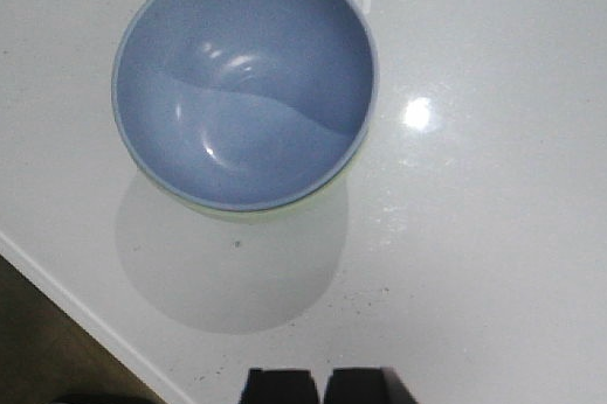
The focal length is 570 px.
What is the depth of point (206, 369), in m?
0.319
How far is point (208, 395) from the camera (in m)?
0.315
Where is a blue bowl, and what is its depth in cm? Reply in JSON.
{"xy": [242, 89], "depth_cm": 35.3}
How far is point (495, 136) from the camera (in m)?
0.360
